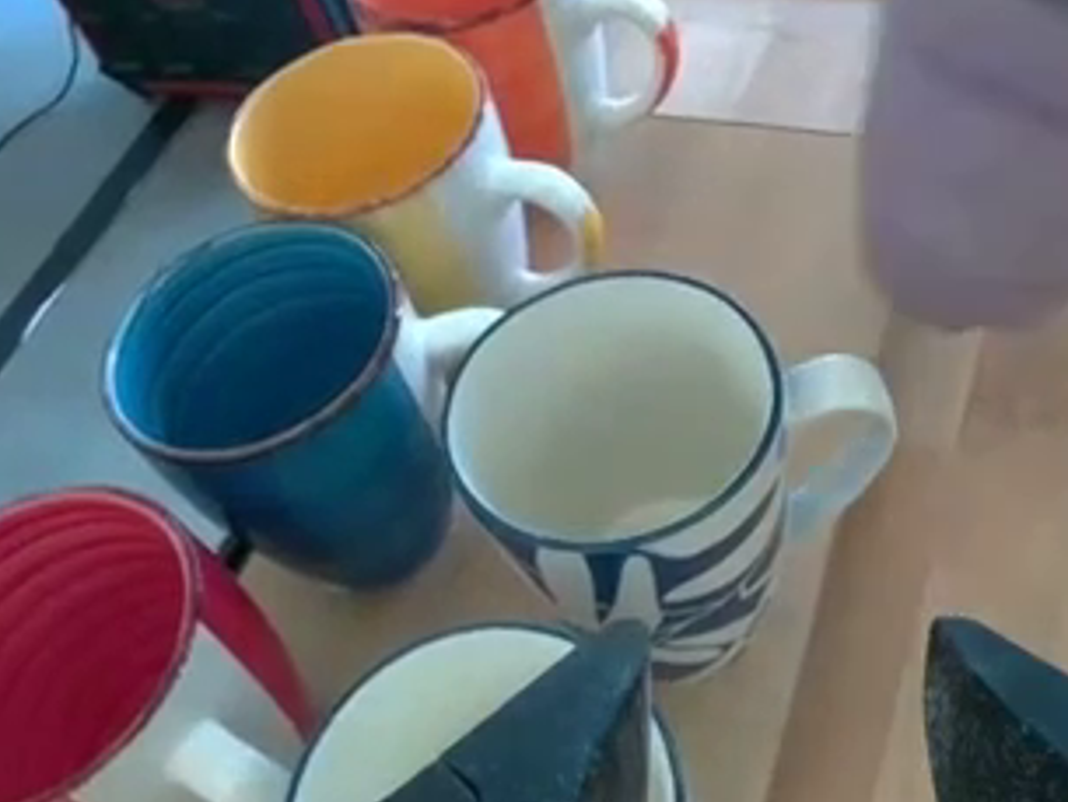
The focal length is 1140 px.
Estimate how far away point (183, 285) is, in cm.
33.7
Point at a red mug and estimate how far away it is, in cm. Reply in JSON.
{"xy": [75, 649], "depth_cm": 31.5}
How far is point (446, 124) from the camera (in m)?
0.374
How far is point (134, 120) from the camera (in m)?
2.061
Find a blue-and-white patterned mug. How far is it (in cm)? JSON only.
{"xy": [625, 411], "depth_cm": 28.3}
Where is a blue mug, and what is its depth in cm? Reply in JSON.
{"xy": [274, 369], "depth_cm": 35.9}
